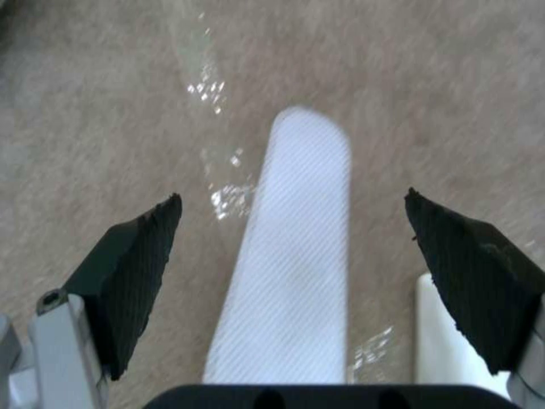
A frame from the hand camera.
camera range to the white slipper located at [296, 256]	24 cm
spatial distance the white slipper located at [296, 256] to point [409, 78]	21 cm
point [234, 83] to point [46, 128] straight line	18 cm
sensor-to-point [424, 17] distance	34 cm
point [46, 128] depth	27 cm
